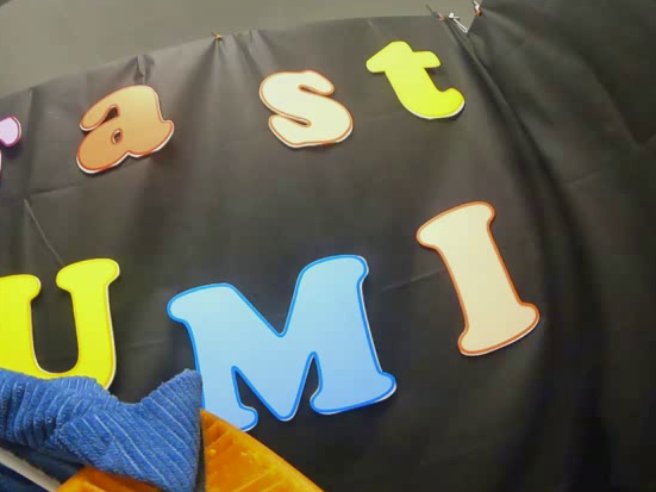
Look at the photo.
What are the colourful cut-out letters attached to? A hanging black sheet
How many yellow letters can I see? Two
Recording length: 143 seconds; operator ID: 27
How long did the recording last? 143 seconds
Which is more close to camera, the spot at pixel (62, 411) or the surface at (470, 372)? I'd say the spot at pixel (62, 411).
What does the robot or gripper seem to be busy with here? Handling some blue ribbed cloth
